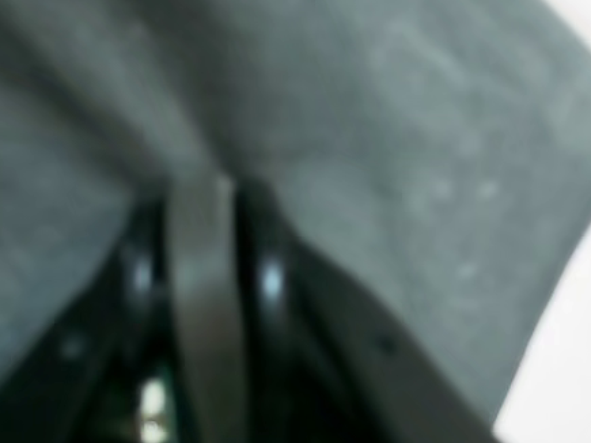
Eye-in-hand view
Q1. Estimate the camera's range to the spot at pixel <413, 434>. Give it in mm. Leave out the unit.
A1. 69

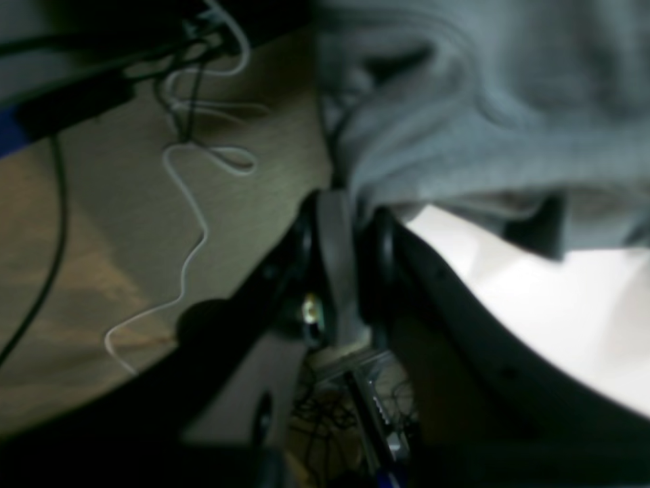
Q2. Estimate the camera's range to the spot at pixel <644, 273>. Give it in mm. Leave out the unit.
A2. 181

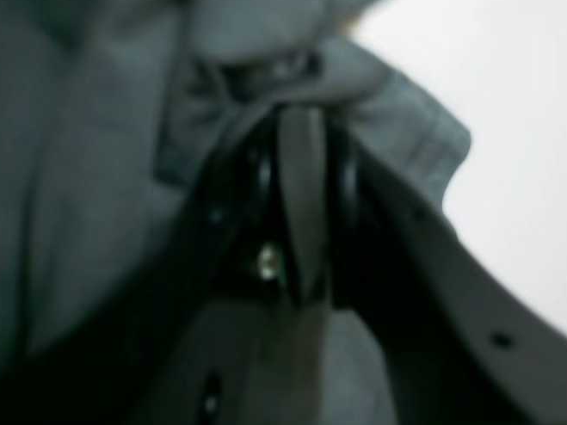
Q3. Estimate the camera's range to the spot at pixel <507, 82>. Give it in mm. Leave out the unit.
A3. 129

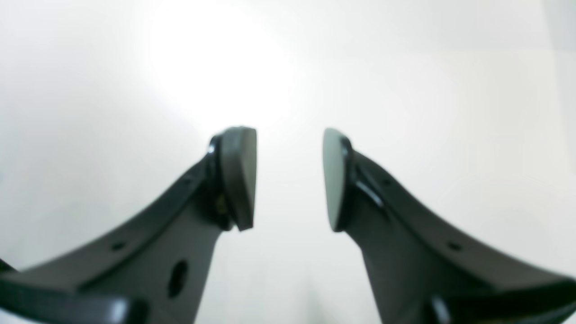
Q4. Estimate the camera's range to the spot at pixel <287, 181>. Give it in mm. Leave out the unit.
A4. 209

